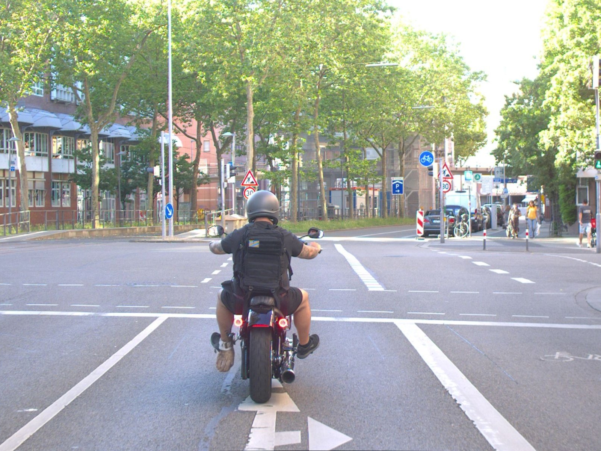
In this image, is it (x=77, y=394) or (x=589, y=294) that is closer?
(x=77, y=394)

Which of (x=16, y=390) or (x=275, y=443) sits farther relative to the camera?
(x=16, y=390)

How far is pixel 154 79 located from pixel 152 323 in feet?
211

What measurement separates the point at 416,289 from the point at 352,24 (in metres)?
42.1

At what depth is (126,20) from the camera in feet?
212

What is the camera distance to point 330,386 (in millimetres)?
10597

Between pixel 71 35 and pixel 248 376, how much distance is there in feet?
180

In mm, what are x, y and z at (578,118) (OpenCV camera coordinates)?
(9763, -3745, 45112)

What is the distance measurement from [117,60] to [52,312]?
182 feet

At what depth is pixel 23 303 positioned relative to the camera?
19028 mm

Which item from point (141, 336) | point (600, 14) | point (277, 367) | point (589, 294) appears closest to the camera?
point (277, 367)

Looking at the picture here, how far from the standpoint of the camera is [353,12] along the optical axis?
61.7 m

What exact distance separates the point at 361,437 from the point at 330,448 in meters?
0.46

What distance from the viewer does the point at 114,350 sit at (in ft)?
42.9

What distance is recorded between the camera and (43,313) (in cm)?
1731

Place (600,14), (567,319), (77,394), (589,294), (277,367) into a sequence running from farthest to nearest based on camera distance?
(600,14) → (589,294) → (567,319) → (77,394) → (277,367)

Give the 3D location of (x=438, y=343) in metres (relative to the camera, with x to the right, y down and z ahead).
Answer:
(1.49, 1.26, 13.81)

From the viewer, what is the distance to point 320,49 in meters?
68.2

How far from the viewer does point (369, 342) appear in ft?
45.9

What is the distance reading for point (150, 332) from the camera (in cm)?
1493

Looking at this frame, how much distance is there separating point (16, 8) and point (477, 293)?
4254 centimetres

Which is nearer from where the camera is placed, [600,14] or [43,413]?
[43,413]

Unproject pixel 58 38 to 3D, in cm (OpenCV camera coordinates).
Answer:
(-1183, -908, 6309)
